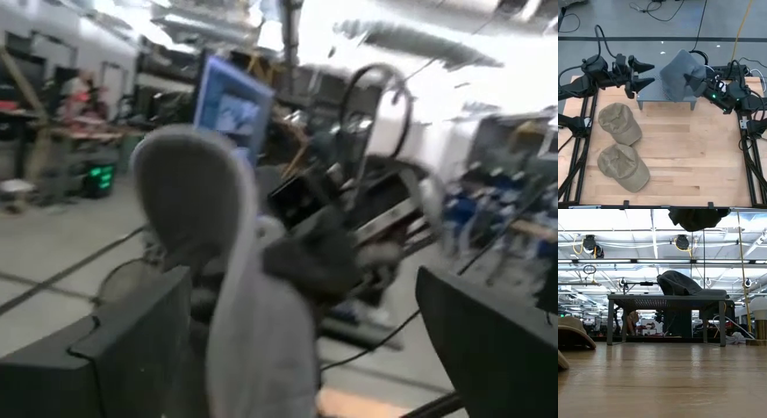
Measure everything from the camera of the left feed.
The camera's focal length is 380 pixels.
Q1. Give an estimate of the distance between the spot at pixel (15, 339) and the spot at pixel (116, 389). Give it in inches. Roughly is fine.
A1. 98 inches.

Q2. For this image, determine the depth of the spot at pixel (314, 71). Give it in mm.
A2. 5169 millimetres.

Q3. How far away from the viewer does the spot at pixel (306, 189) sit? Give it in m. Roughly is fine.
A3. 0.32 metres.

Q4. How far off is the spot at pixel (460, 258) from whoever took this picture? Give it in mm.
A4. 5267 millimetres.

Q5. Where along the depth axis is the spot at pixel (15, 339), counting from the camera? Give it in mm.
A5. 2003 millimetres.

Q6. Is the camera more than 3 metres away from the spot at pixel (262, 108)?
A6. No.

